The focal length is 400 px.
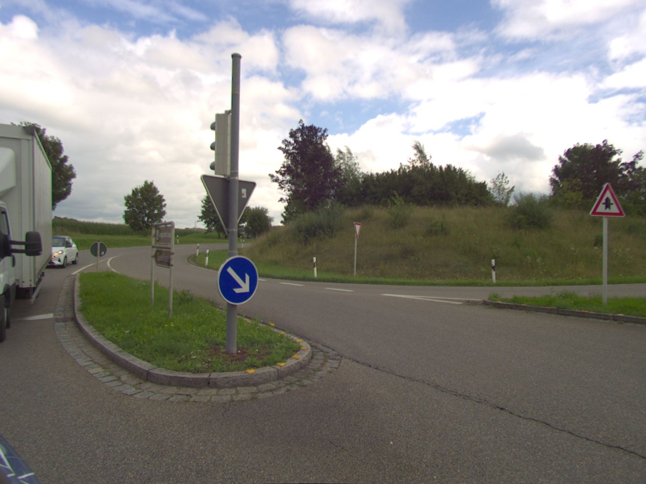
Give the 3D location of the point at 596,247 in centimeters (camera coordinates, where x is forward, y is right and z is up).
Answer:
(2509, 1675, -35)

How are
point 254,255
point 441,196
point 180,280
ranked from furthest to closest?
point 441,196
point 254,255
point 180,280

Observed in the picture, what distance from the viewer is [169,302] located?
28.0 feet

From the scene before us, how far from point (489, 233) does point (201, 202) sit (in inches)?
2261

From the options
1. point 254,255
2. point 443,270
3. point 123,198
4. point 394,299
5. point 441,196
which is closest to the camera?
point 394,299

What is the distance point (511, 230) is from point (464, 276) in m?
6.77

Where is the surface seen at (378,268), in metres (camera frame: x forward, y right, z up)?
(21.88, 2.98, -1.39)

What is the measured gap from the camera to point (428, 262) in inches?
880

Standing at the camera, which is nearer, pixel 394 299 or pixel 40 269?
pixel 40 269

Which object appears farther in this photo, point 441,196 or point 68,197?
point 68,197

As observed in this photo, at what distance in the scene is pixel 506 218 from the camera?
92.0 ft

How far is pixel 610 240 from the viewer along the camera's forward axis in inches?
1071

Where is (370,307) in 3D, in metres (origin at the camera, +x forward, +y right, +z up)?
(9.99, 1.16, -1.58)

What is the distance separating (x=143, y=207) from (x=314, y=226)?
3680cm

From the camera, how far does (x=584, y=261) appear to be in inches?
920

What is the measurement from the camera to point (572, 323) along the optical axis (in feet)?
26.0

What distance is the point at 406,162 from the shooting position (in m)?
36.5

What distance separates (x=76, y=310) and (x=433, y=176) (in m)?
33.1

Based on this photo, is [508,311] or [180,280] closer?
[508,311]

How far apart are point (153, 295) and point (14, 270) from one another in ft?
8.96

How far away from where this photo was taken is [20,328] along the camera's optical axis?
6.95m

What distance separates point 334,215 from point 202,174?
1041 inches

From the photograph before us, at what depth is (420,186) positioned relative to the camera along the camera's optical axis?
120 feet
